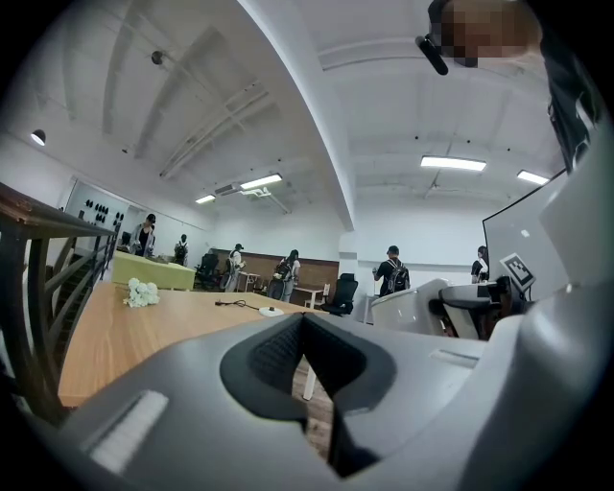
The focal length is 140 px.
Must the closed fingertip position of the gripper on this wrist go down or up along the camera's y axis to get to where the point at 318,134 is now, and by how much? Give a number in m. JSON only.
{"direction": "up", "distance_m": 1.045}

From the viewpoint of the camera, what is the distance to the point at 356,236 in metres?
3.381

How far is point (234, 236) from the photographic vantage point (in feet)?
18.326

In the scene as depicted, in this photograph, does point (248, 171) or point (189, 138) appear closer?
point (189, 138)

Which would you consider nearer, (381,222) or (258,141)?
(258,141)

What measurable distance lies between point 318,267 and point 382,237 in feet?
6.174

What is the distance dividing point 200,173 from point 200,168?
0.286m

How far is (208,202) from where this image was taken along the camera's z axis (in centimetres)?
561.4

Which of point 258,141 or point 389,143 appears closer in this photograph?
point 389,143

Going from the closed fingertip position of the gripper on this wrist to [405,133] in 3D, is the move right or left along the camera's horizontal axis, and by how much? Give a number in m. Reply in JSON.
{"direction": "right", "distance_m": 1.850}

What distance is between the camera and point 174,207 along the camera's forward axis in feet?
14.878

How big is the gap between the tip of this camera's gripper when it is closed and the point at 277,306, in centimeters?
112.1

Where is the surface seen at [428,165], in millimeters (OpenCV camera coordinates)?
(2148, -1361, 1887)

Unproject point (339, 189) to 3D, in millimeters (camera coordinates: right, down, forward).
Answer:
(476, -755, 1922)

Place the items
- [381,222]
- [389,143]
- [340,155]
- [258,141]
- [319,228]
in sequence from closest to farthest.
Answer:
[340,155] < [389,143] < [258,141] < [381,222] < [319,228]

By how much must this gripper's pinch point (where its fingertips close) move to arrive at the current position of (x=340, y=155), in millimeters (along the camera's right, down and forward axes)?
(499, -1320, 1764)

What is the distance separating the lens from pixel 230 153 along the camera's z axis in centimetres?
313.1

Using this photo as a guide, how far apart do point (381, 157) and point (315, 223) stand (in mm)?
2483

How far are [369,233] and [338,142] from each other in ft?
8.153

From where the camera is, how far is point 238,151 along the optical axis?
306.4 cm

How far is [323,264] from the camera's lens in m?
3.927

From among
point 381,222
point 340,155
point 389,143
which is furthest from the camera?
point 381,222

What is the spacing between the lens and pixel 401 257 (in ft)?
10.369

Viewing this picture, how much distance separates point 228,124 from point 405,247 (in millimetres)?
4801

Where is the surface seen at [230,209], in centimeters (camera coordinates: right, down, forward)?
(-338.9, -154.9, 610.8)

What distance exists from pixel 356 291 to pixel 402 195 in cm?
283.9

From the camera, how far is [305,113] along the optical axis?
0.944m
